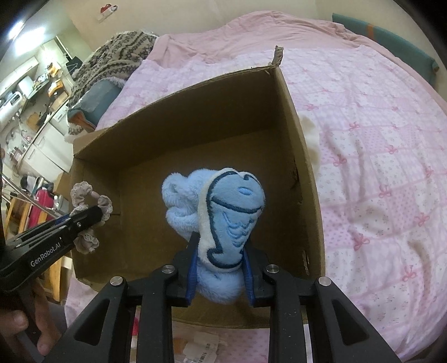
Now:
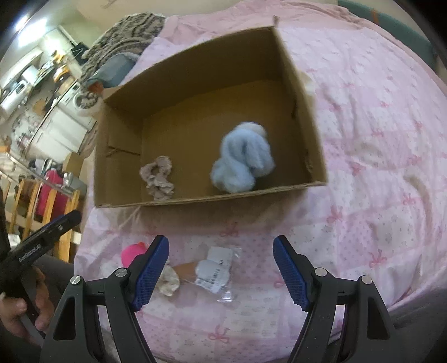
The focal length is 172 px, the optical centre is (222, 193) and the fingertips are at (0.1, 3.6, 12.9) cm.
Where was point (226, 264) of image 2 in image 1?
[213, 347]
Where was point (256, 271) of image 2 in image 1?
[242, 354]
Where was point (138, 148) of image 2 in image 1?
[116, 207]
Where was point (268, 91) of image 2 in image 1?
[264, 149]
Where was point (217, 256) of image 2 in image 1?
[203, 339]
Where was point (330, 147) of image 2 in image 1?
[331, 216]
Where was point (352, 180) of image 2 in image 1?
[353, 257]
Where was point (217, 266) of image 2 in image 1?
[204, 349]
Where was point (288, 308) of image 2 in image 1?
out of view
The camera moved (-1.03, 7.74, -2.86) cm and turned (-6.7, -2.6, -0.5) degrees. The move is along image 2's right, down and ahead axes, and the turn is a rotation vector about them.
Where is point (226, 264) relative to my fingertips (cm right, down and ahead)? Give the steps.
In image 1: (213, 347)
Lens distortion: too large to triangulate
Depth by eye ~ 18.3 cm
Right of the camera ~ 0.5 cm
Down from the camera ~ 8.0 cm
From the fingertips = (right, down, depth) - fingertips = (0.5, 8.0, 18.3) - (0.1, 3.6, 12.9) = (0.4, 4.4, 5.4) cm
If I closed now, would that point be between the fingertips? no
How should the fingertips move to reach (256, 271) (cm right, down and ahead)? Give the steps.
In image 1: (242, 354)
Lens distortion: too large to triangulate
Depth by eye ~ 17.5 cm
Right of the camera ~ 3.8 cm
Down from the camera ~ 8.7 cm
From the fingertips = (right, down, depth) - fingertips = (3.8, 8.7, 17.5) - (0.1, 3.6, 12.9) = (3.7, 5.1, 4.6) cm
If I closed now, would that point be between the fingertips? no
